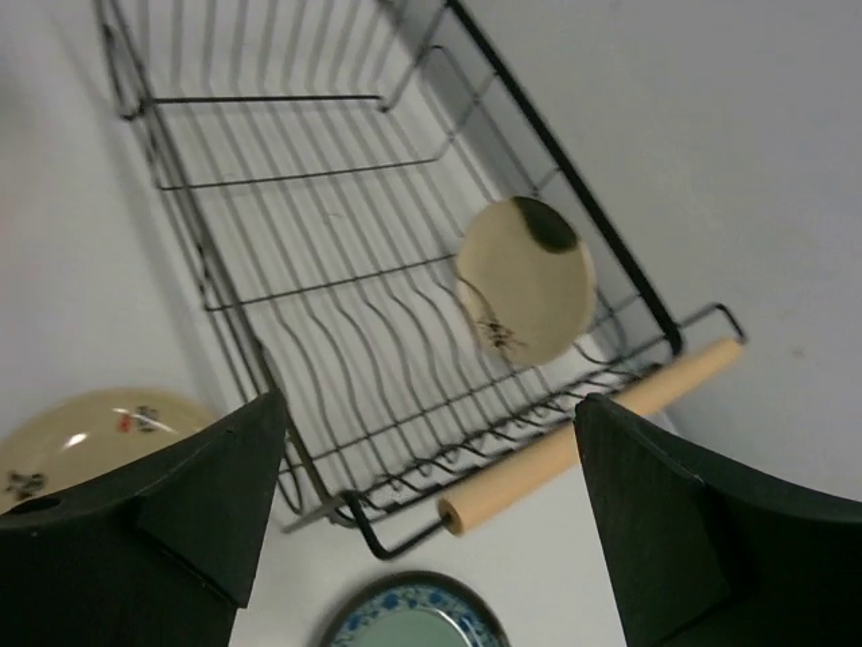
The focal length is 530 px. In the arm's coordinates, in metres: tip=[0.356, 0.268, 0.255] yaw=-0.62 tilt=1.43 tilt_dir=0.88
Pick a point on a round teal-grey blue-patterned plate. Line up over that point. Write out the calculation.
Round teal-grey blue-patterned plate: at (408, 609)
Where the gripper would land: (337, 490)
Error right in the image ≈ 0.106 m
Error up in the image ≈ -0.030 m
Image right, in the arm's axes = (cos(yaw), sin(yaw)) = (cos(-0.62), sin(-0.62)) = (0.814, -0.581)
Image up, in the arm's axes = (-sin(yaw), cos(yaw)) = (0.581, 0.814)
Move = error right × image right + error up × image up = 0.106 × (0.814, -0.581) + (-0.030) × (0.581, 0.814) = (0.069, -0.086) m
New position = tip + move = (0.356, 0.268) + (0.069, -0.086) = (0.425, 0.182) m
Length of the move = √(0.069² + (-0.086)²) = 0.110 m
Lined up before the move (within 0.02 m)? 0.110 ≥ 0.02, so no
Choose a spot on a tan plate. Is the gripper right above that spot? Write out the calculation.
Tan plate: at (525, 266)
Where the gripper would land: (337, 490)
Error right in the image ≈ 0.175 m
Error up in the image ≈ 0.240 m
Image right, in the arm's axes = (cos(yaw), sin(yaw)) = (cos(-0.62), sin(-0.62)) = (0.814, -0.581)
Image up, in the arm's axes = (-sin(yaw), cos(yaw)) = (0.581, 0.814)
Move = error right × image right + error up × image up = 0.175 × (0.814, -0.581) + 0.240 × (0.581, 0.814) = (0.282, 0.094) m
New position = tip + move = (0.356, 0.268) + (0.282, 0.094) = (0.638, 0.362) m
Length of the move = √(0.282² + 0.094²) = 0.297 m
Lined up (within 0.02 m)? 0.297 ≥ 0.02, so no
